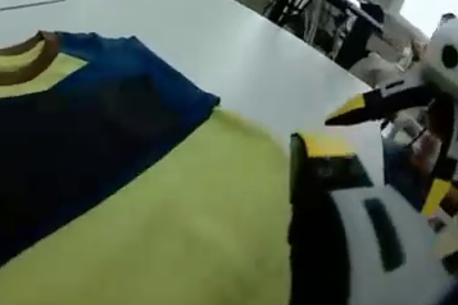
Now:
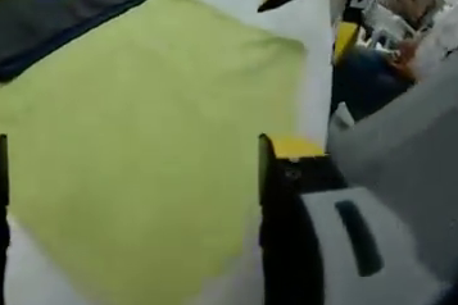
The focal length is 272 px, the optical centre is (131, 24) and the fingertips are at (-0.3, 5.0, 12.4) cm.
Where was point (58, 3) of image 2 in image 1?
[64, 123]
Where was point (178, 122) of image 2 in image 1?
out of view
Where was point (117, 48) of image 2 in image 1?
[145, 220]
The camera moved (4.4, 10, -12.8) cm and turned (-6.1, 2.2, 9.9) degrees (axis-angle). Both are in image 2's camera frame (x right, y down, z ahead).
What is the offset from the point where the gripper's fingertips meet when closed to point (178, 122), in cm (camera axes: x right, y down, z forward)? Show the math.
Same point in image 1: out of view, so can't triangulate
Depth: about 21.6 cm
Right of the camera: about 4.0 cm
Down from the camera: about 8.2 cm
Offset = (right, down, depth) - fingertips = (4.0, 8.2, 21.6) - (-0.3, 5.0, 12.4) = (4.3, 3.2, 9.2) cm
Between the fingers? no
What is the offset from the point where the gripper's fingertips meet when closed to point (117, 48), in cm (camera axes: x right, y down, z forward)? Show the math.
Same point in image 1: (145, 220)
Lens distortion: too large to triangulate
Depth: about 28.9 cm
Right of the camera = (x - centre x) * depth / focal length = (117 - 131) * 28.9 / 272 = -1.5 cm
Down from the camera = (y - centre y) * depth / focal length = (48 - 24) * 28.9 / 272 = 2.5 cm
Offset = (right, down, depth) - fingertips = (-1.5, 2.5, 28.9) - (-0.3, 5.0, 12.4) = (-1.2, -2.5, 16.5) cm
Between the fingers? no
